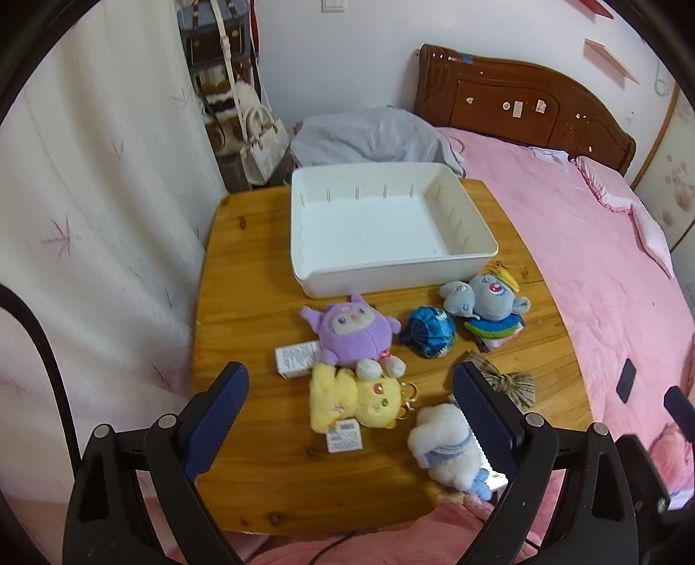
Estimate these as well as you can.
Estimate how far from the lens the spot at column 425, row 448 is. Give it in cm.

23.9 centimeters

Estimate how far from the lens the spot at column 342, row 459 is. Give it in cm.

26.2 centimeters

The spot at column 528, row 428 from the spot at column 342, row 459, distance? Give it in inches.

10.1 inches

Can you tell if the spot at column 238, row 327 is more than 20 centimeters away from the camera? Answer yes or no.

yes

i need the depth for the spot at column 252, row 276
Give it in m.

0.386 meters

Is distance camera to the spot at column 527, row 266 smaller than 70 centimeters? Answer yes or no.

yes

